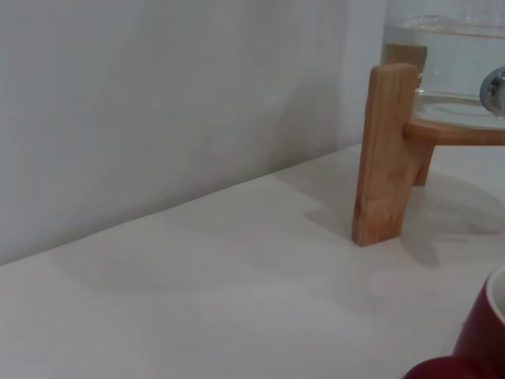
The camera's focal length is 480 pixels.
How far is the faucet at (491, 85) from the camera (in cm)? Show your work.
Physical span: about 2.7 cm
Endpoints: (491, 71), (491, 112)
Span in pixels = 112 - 71 = 41 px
Distance from the camera = focal length * physical span / span in pixels = 480 * 2.7 / 41 = 31.6 cm
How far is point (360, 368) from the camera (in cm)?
27.5
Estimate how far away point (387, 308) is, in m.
0.32
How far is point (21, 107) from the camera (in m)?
0.34
